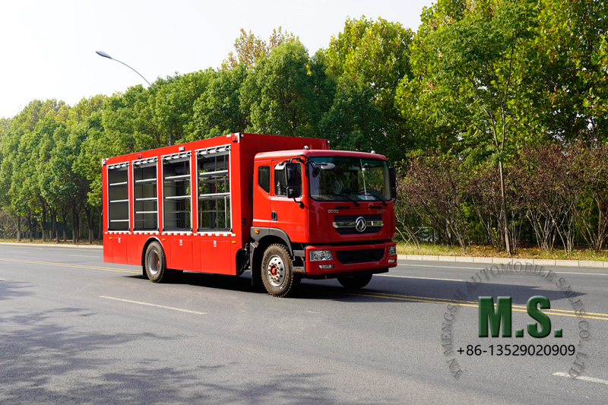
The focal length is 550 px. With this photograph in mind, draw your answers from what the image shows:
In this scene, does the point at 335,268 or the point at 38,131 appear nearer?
the point at 335,268

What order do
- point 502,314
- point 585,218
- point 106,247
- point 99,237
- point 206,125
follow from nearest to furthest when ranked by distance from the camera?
point 502,314 < point 106,247 < point 585,218 < point 206,125 < point 99,237

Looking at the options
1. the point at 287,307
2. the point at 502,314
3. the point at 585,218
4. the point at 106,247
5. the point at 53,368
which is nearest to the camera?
the point at 53,368

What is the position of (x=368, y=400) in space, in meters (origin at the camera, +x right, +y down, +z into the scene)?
(0.54, 1.66, 4.58)

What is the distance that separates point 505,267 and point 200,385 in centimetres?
1237

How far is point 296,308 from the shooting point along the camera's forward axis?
30.2 feet

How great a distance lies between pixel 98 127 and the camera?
46.4m

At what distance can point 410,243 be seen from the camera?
24328mm

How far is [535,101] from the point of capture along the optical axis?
21.6 m

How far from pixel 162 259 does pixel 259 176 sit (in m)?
4.09

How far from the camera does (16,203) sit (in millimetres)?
52375

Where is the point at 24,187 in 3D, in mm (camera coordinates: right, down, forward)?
(-25986, -1414, 50844)

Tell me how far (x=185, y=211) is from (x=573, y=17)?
16838 millimetres

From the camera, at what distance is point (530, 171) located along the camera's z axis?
1897 centimetres

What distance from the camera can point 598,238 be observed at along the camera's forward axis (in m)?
18.8

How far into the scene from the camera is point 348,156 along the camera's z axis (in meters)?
10.4

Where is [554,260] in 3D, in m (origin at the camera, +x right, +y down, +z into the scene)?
(7.40, 1.71, 16.14)

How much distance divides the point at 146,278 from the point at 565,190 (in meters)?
13.4

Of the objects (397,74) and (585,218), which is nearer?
(585,218)

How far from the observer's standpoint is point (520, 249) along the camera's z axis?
20.6 meters

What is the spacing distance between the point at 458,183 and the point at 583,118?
21.1 feet

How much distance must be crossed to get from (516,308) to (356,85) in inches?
899
